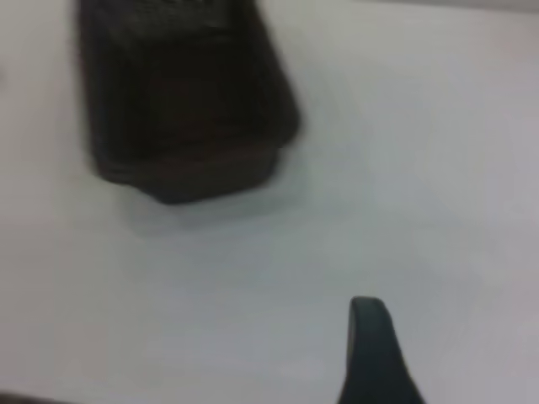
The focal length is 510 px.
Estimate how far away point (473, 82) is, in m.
0.618
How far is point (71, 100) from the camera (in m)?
0.615
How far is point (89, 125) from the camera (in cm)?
41.3
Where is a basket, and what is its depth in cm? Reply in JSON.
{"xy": [189, 101], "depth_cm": 57.4}
